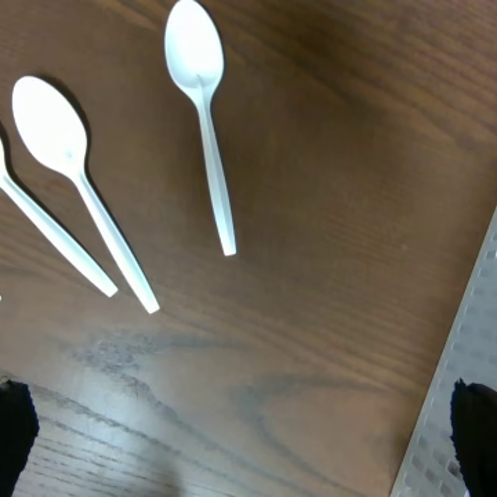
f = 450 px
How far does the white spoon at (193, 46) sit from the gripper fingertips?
262 millimetres

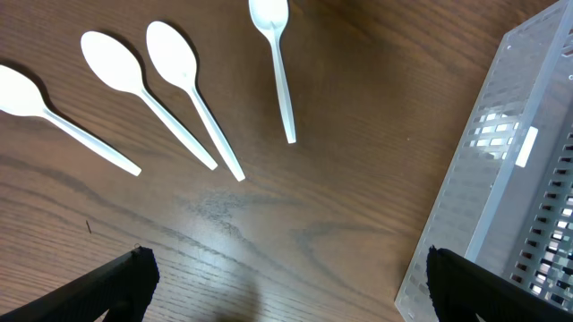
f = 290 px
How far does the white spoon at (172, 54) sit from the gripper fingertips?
252 millimetres

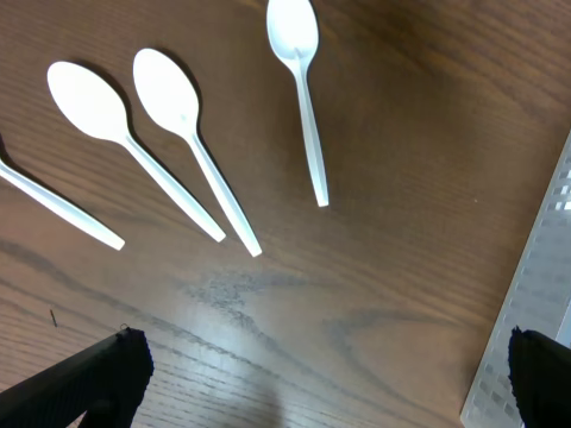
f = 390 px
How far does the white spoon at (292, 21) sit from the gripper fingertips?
263 millimetres

